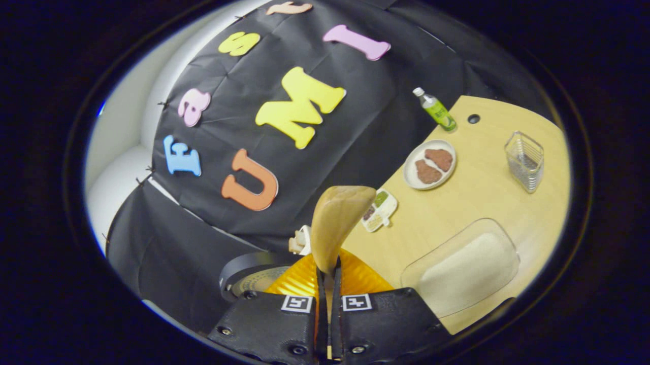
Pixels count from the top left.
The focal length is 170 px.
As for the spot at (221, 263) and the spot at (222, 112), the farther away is the spot at (221, 263).
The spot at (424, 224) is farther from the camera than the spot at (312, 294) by 31.7 centimetres.
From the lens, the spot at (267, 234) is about 81.8 centimetres away.
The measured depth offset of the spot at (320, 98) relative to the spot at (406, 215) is 12.1 centimetres.
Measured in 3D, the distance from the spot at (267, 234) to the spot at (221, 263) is 41.4 centimetres.
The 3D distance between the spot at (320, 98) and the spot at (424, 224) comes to 65.7 centimetres.
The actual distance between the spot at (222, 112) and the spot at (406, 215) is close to 92.3 centimetres.
